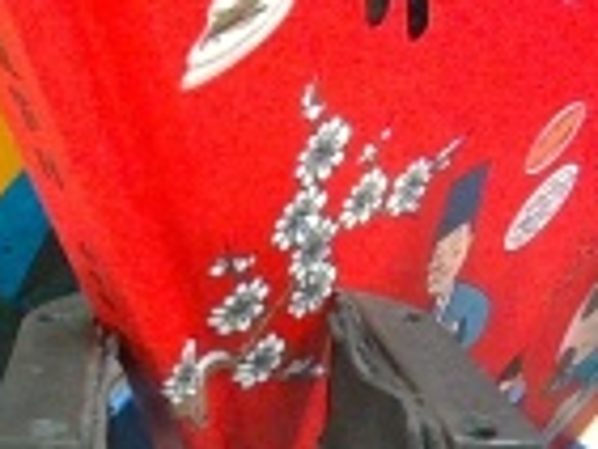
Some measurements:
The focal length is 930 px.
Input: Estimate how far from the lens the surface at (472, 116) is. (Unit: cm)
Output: 10.3 centimeters from the camera.
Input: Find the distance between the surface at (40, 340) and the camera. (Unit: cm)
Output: About 8.6 centimeters from the camera.
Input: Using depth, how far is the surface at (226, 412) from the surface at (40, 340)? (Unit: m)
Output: Around 0.021 meters.
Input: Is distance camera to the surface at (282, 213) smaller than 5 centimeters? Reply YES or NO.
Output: NO
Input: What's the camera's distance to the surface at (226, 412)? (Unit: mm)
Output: The depth is 94 millimeters.
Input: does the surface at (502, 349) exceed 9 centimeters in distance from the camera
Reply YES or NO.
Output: YES
